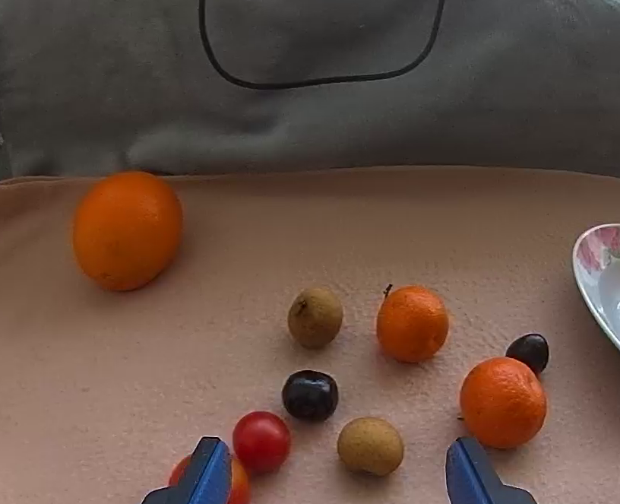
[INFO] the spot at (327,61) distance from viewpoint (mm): 299
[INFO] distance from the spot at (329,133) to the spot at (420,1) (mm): 114
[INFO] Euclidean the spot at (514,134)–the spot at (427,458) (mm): 260
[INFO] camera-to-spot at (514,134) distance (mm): 331
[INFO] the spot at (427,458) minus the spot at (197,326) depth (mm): -58
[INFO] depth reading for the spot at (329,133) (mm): 320
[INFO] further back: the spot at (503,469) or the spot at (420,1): spot at (420,1)
